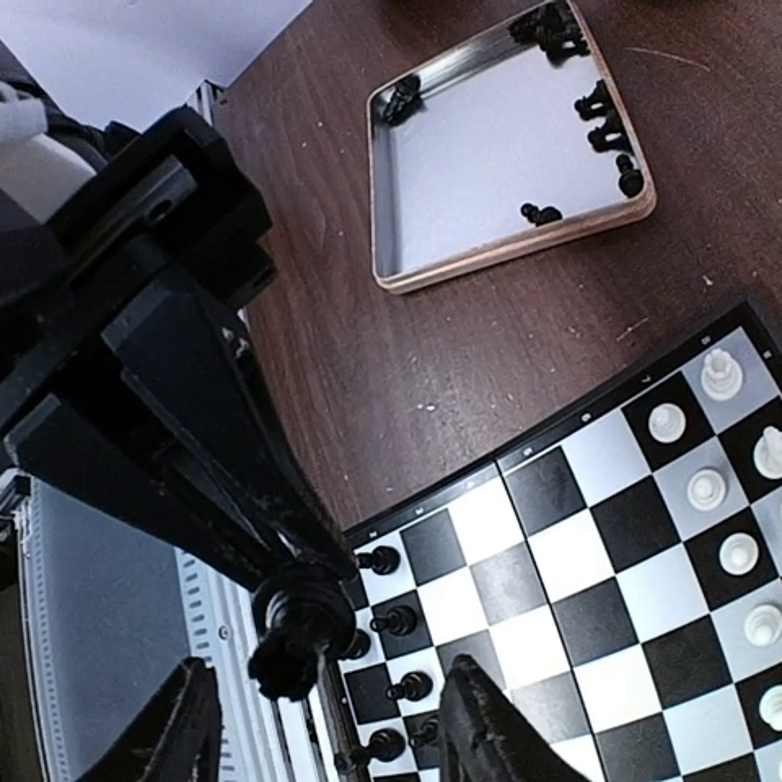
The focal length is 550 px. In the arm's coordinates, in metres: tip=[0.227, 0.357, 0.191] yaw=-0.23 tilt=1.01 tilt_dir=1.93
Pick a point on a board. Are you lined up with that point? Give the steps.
Board: at (561, 561)
Spot straight below the gripper: (579, 613)
Offset right in the picture ≈ -0.006 m
Offset up in the picture ≈ 0.024 m
Picture right, in the arm's axes = (cos(yaw), sin(yaw)) = (cos(-0.23), sin(-0.23)) = (0.974, -0.228)
Picture up, in the arm's axes = (-sin(yaw), cos(yaw)) = (0.228, 0.974)
Move = offset right × picture right + offset up × picture up = -0.006 × (0.974, -0.228) + 0.024 × (0.228, 0.974) = (0.000, 0.025) m
New position = tip + move = (0.227, 0.357) + (0.000, 0.025) = (0.227, 0.382) m
Distance to move = √(0.000² + 0.025²) = 0.025 m
Lined up (within 0.02 m)? 0.025 ≥ 0.02, so no
